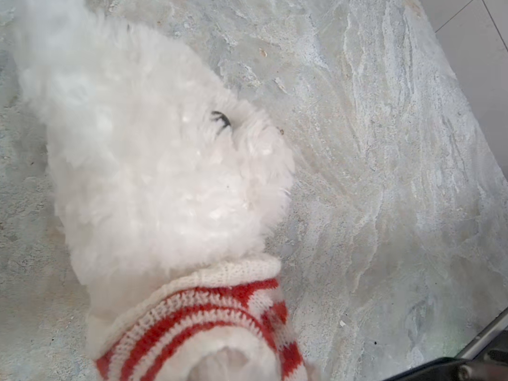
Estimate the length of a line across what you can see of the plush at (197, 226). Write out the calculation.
Actual span ≈ 9.4 cm
Endpoints: (70, 256), (288, 205)
Apparent span = √((288 − 70)² + (256 − 205)²) = 224 px
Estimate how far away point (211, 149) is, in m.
0.13
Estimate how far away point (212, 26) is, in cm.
36.0
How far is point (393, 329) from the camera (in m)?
0.36
